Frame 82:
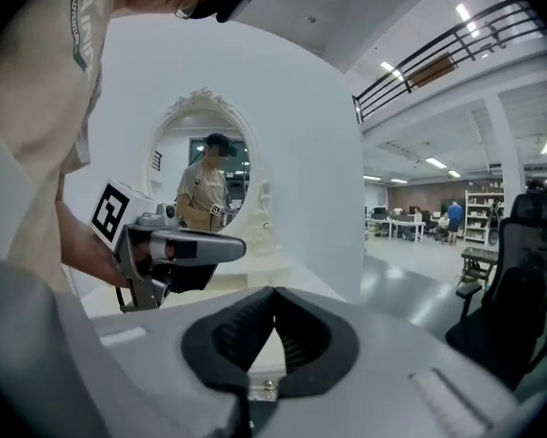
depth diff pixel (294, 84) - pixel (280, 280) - 95 mm
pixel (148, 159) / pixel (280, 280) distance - 772 mm
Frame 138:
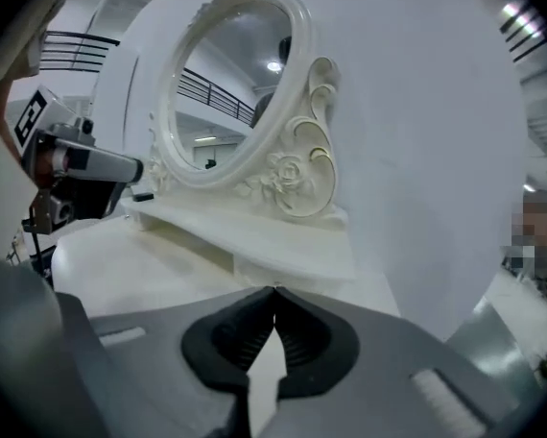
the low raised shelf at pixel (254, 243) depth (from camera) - 215 mm
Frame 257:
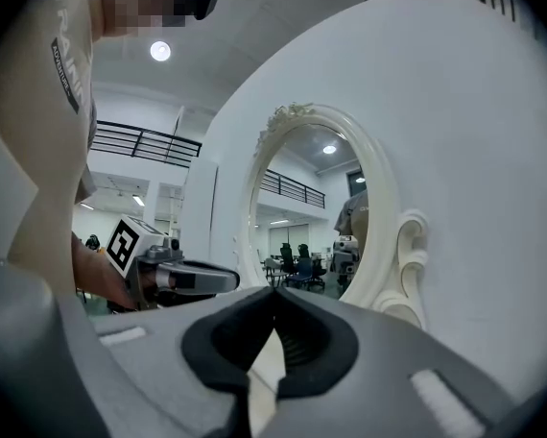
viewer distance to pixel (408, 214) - 183 mm
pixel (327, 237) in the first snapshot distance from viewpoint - 754 mm
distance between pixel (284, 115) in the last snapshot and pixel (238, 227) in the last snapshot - 475 mm
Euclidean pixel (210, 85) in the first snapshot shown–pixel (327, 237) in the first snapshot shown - 1003 mm
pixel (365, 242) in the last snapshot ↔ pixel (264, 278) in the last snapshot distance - 384 mm
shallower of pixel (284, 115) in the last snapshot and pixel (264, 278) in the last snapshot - Pixel (284, 115) in the last snapshot
